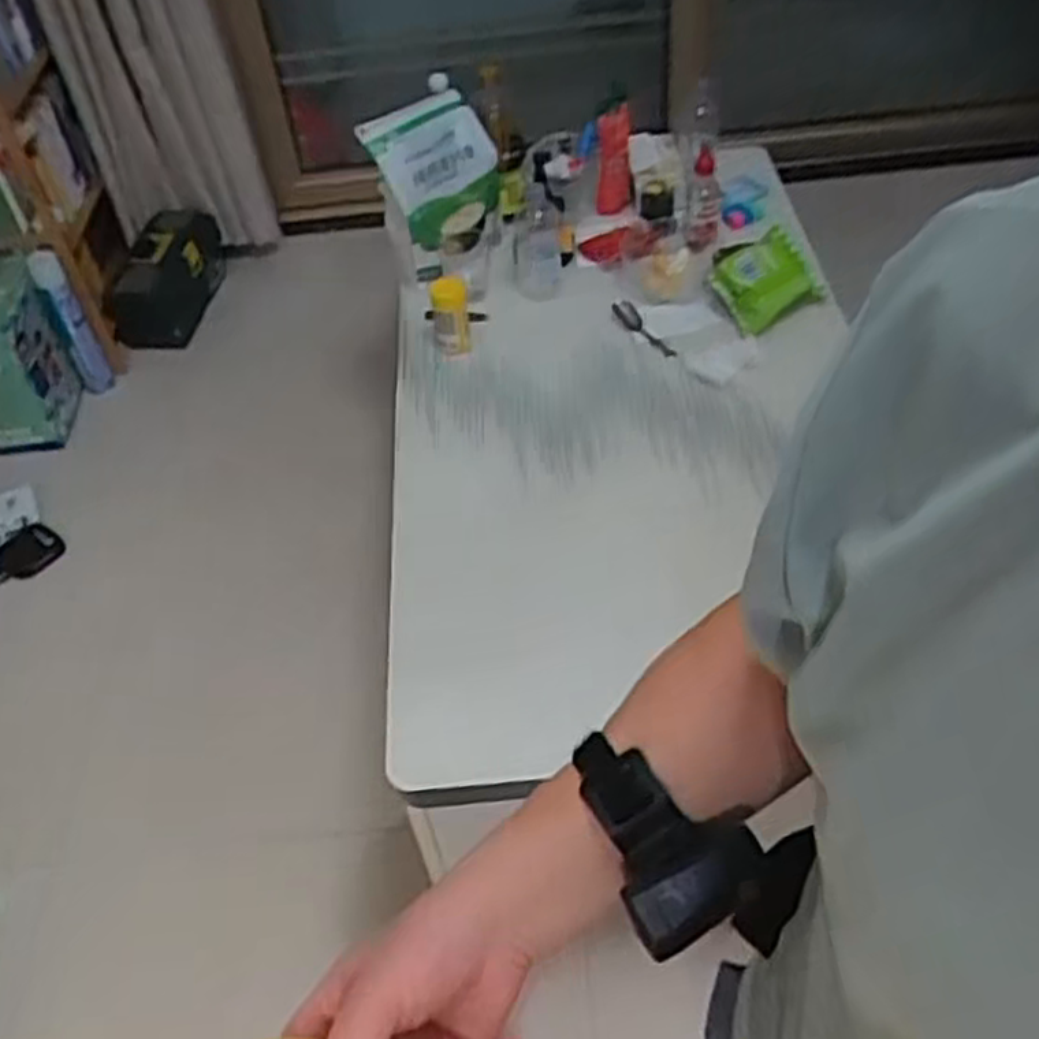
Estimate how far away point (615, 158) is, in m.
1.37
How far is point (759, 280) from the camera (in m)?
1.33
